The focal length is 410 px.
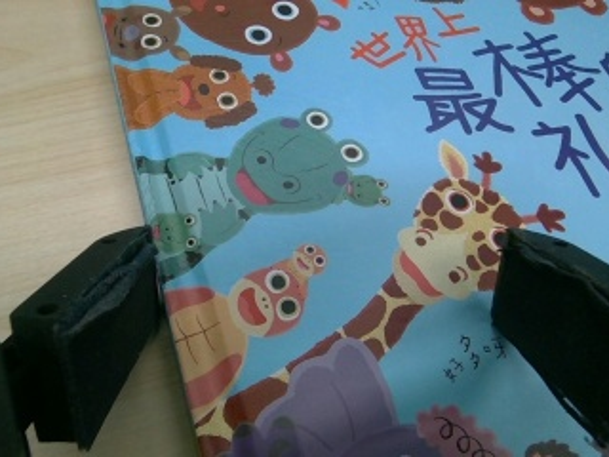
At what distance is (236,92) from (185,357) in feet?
0.276

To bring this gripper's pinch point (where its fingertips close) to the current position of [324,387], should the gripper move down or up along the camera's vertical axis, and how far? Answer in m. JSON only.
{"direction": "down", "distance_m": 0.028}

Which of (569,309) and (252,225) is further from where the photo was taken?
(252,225)

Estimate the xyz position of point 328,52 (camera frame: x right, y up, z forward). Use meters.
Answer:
(0.009, 0.064, 0.151)

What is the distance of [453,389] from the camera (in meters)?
0.096

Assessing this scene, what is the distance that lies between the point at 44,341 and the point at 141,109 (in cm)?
8.1

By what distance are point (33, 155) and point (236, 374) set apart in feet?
0.322

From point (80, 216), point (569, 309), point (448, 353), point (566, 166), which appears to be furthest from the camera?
point (566, 166)

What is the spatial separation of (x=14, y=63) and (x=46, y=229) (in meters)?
0.068

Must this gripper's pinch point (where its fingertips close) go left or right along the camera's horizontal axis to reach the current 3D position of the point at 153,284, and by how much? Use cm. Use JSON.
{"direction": "left", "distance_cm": 3.9}

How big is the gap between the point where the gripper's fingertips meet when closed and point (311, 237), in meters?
0.009

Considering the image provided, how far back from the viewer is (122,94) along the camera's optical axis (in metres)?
0.123

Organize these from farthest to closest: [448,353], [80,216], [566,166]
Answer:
1. [566,166]
2. [80,216]
3. [448,353]

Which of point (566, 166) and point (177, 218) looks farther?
point (566, 166)

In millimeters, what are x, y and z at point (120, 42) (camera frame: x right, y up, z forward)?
(-62, 62, 136)

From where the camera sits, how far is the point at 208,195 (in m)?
0.108

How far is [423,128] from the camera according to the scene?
139mm

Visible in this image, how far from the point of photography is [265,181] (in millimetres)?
115

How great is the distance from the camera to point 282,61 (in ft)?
0.471

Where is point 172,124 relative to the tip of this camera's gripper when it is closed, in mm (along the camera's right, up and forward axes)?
(-44, 38, 6)

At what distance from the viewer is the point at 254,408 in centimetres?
8.7

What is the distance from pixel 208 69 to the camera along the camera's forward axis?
0.446ft

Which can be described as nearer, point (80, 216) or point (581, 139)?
point (80, 216)

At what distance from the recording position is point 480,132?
0.470 feet

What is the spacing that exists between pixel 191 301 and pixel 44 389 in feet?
0.119

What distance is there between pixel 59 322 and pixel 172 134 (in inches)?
2.82

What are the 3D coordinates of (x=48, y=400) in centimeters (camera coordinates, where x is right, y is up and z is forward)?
(-4.0, -2.7, 6.2)
